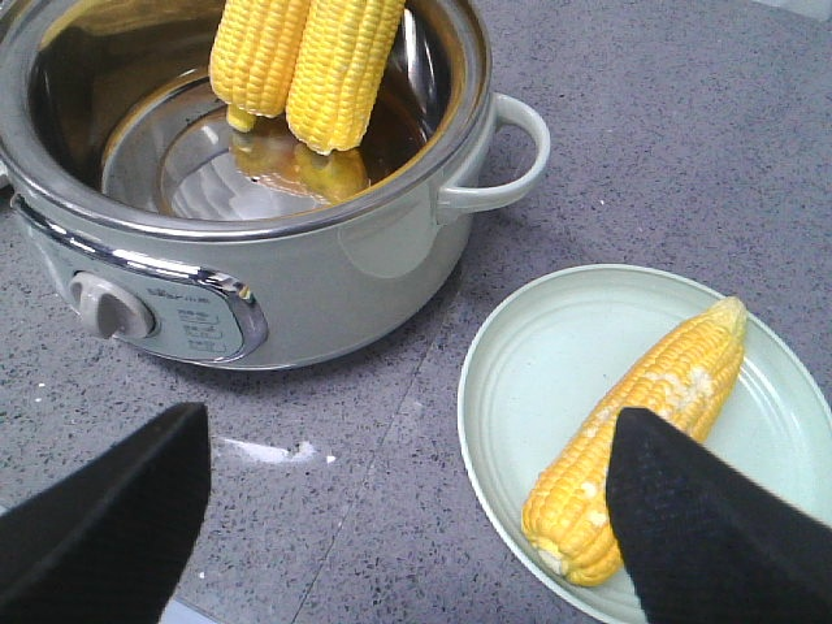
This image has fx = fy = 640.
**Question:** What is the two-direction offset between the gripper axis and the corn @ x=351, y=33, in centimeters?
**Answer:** Move the gripper 3.1 centimeters to the left and 7.6 centimeters up.

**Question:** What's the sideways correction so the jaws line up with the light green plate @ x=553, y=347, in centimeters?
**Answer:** From here, 8.2 centimeters to the right.

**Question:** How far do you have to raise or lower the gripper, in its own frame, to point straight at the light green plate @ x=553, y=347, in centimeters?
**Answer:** Shift 9.5 centimeters down.

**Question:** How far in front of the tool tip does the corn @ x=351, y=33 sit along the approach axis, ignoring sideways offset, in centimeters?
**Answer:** Close to 26.0 centimeters.

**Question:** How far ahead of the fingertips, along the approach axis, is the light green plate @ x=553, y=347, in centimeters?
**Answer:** The light green plate @ x=553, y=347 is 23.6 centimeters ahead.

